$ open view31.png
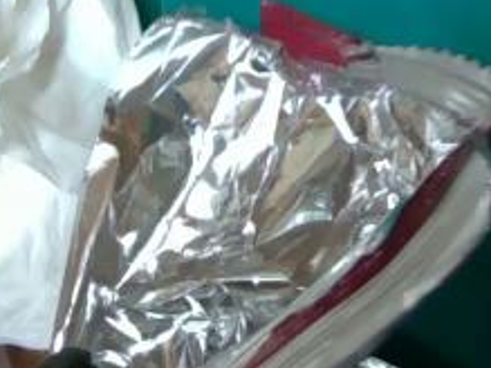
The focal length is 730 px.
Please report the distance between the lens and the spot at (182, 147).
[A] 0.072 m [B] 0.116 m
B
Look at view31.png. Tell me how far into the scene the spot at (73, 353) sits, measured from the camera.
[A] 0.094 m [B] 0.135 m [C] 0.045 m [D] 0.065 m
A
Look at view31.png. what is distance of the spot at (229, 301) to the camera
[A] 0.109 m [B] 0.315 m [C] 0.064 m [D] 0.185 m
A
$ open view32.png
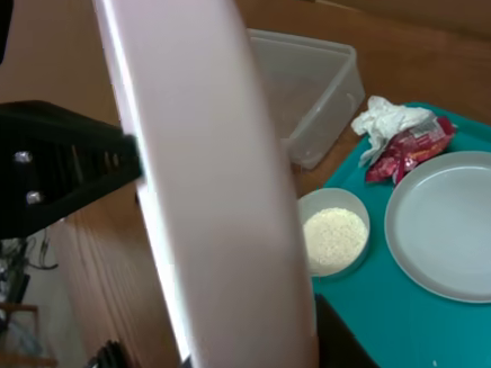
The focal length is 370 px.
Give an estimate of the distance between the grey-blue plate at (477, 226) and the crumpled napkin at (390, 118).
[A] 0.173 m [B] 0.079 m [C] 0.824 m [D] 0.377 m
A
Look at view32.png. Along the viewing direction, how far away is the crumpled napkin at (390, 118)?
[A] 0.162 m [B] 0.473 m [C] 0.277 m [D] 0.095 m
B
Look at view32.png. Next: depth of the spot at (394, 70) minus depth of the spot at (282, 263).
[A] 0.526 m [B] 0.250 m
A
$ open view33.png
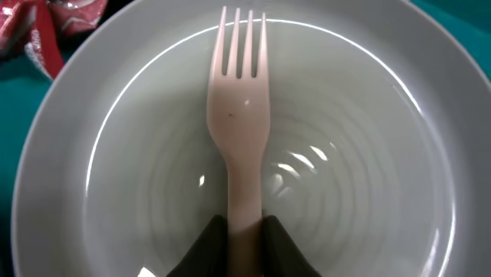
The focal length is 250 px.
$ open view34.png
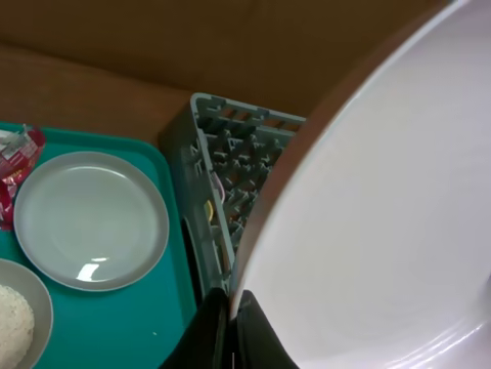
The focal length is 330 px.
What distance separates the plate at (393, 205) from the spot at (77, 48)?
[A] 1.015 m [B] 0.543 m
B
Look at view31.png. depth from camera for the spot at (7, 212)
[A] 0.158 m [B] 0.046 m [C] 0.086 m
A
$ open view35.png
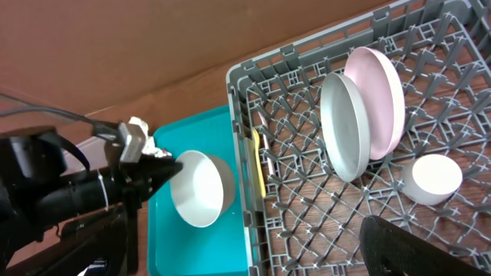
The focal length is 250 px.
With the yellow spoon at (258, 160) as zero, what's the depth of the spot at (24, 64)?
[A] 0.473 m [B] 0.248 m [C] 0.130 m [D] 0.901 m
C
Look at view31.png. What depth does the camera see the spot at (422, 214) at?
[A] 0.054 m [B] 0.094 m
B
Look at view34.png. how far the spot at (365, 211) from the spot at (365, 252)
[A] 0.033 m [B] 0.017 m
B
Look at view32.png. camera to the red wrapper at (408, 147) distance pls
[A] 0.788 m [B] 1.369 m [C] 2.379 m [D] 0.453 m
D
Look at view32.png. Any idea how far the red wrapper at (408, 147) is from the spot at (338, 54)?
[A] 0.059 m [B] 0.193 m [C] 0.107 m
B
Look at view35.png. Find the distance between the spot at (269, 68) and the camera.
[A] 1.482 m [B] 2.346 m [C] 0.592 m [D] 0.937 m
C
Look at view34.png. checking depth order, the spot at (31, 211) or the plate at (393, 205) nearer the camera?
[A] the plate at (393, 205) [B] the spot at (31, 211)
A
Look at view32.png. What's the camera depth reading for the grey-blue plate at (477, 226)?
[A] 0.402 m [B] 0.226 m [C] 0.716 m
A
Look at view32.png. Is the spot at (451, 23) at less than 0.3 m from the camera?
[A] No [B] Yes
A
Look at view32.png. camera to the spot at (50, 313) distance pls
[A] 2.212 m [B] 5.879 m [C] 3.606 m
A
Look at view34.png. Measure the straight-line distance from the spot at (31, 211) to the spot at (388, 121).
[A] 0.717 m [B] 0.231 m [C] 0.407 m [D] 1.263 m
C
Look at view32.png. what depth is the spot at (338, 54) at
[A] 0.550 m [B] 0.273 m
A
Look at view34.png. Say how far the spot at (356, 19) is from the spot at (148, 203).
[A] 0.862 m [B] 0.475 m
B
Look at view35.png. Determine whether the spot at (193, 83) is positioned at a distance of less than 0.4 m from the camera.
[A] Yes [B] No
B
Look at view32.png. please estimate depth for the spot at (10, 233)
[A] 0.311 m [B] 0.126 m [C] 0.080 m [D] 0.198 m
D
